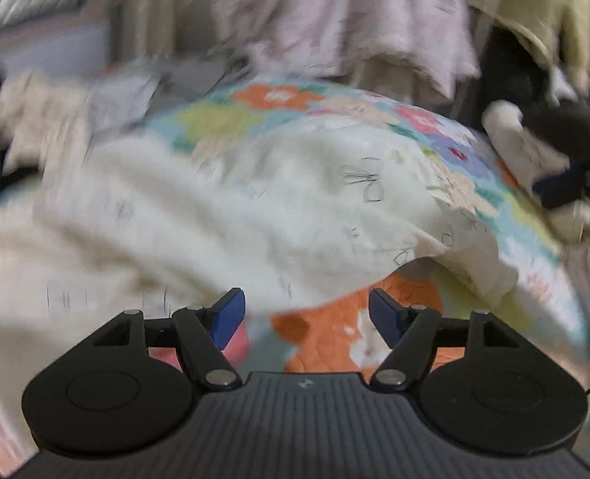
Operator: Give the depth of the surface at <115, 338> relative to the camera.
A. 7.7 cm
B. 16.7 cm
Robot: A.
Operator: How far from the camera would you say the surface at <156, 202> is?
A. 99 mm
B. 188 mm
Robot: B.
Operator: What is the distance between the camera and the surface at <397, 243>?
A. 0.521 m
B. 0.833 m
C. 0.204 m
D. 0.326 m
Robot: C.
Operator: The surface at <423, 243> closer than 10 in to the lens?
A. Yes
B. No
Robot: A.
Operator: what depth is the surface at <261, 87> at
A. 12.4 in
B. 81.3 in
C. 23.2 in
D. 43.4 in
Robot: C.
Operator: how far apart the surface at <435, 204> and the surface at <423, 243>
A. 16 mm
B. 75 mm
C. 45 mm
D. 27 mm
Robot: C.
